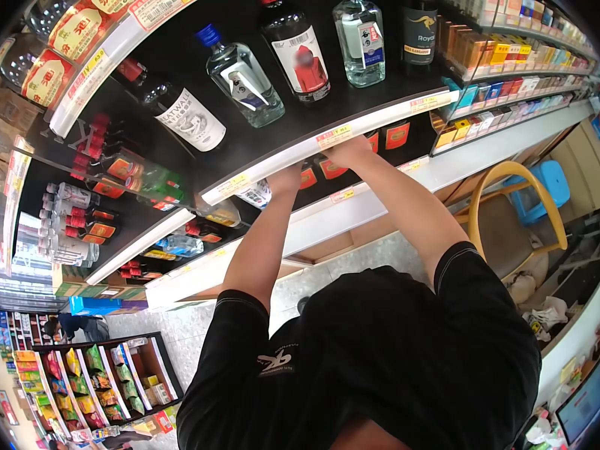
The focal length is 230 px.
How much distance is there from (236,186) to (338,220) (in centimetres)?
34.0

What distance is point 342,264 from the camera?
138.8cm

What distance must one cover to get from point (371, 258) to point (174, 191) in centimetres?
120.7

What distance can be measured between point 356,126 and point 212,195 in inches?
11.55

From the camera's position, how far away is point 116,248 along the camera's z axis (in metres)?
0.471

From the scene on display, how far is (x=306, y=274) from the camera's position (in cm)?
144.2

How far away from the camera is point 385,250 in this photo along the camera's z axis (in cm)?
133.1

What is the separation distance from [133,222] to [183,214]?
0.243 m

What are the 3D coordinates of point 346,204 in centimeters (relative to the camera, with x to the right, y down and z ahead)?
(13.6, -5.9, 65.9)

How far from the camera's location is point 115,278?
63.3 centimetres

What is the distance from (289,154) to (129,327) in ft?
8.298

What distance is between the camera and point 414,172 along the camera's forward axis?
612mm

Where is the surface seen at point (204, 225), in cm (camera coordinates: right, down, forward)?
(-29.1, 0.0, 66.4)

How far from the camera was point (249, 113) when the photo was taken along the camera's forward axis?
0.374 metres

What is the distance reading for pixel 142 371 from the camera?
1370 mm

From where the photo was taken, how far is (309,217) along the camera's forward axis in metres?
0.681

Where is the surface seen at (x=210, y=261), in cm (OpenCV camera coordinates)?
(-29.5, 11.8, 71.2)

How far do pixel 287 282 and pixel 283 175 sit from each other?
1.101 m
